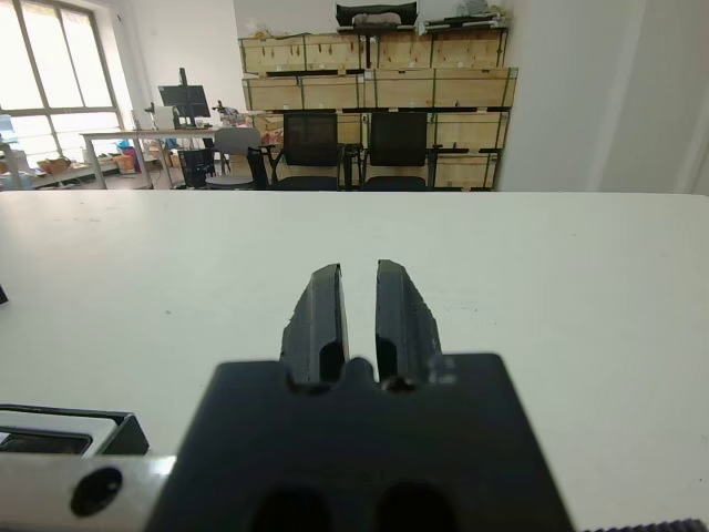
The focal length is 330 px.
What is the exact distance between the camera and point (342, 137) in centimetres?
269.2

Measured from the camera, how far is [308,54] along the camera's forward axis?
8.420ft

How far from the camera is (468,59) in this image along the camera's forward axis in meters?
2.443

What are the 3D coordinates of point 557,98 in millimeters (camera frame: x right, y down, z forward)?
(1284, -1252, 2189)

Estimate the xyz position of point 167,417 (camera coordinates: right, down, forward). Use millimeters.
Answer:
(-94, 63, 156)

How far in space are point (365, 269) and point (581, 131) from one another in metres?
2.609

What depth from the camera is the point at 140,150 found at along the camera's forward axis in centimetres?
364.3

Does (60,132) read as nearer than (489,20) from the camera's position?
No

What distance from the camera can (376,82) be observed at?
7.751ft

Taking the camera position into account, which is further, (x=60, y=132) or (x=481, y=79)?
(x=60, y=132)

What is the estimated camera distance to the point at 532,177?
240.3 centimetres

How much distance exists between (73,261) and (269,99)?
2.879m

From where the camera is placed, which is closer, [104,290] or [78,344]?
[78,344]

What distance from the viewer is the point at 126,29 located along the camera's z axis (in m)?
3.444

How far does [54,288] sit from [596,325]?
1.417 ft

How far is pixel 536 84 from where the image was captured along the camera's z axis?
219.8cm

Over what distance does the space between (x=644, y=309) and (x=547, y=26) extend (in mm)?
2665

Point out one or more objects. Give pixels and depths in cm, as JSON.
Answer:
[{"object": "box", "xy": [65, 436], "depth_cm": 12.3}]
